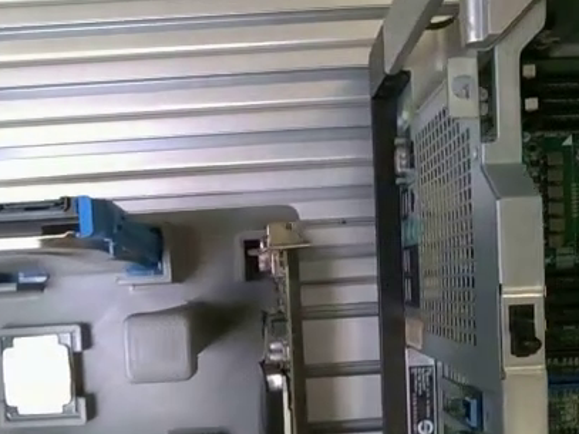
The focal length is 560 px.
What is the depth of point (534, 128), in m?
0.355
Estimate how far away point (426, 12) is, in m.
0.245
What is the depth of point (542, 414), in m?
0.208
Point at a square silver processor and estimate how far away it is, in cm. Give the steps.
Pixel: (39, 356)
Endpoints: (41, 326), (46, 424)
Size in pixels = sqrt((46 - 41)^2 + (424 - 326)^2) = 98 px
Physical size: about 6.4 cm
Depth = focal length * physical size / size in pixels = 560 * 6.4 / 98 = 36.6 cm
